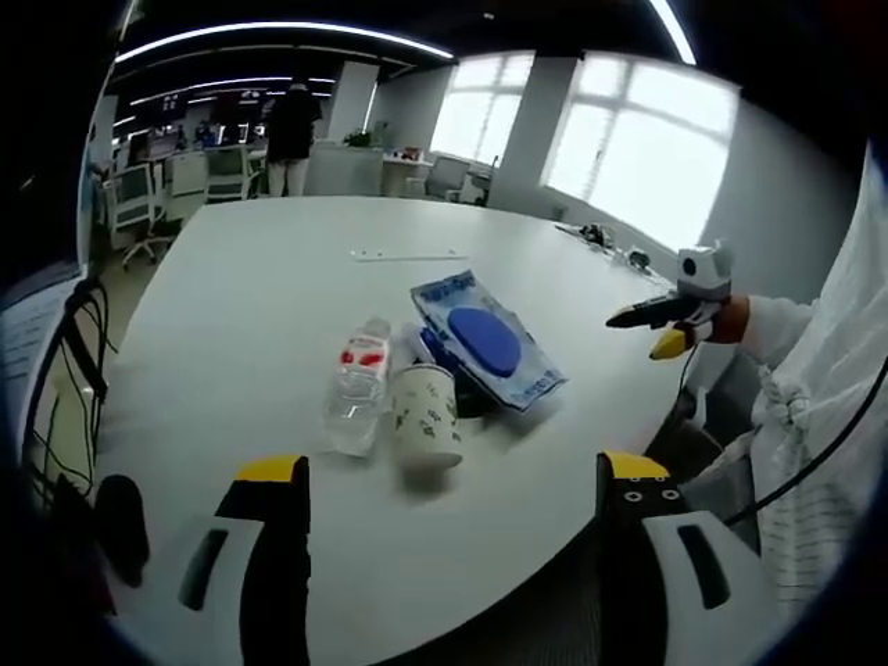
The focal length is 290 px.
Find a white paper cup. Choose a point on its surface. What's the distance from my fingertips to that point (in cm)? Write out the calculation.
Where the fingertips would meet: pixel (446, 443), depth: about 12.4 cm
White paper cup: pixel (423, 401), depth: about 23.8 cm
Forward = object depth - fingertip depth = 23.8 - 12.4 = 11.4 cm
Right of the fingertips: about -2.1 cm
Down from the fingertips: about 0.8 cm
Distance = sqrt(forward^2 + right^2 + down^2) = sqrt(11.4^2 + (-2.1)^2 + 0.8^2) = 11.6 cm
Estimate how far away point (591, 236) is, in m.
1.603
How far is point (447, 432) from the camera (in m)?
0.229
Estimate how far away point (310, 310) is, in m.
0.397
